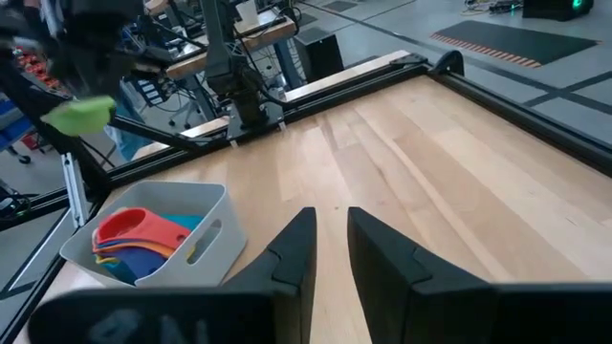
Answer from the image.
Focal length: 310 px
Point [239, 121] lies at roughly 0.68 metres from the camera.
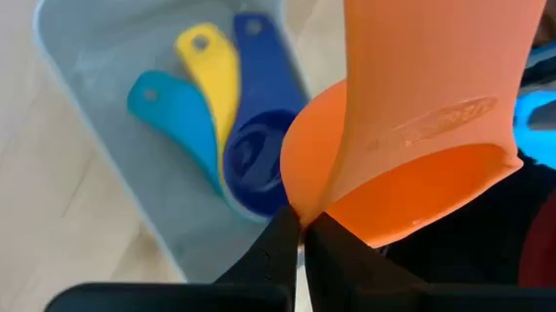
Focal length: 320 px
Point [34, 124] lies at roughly 0.20 metres from the camera.
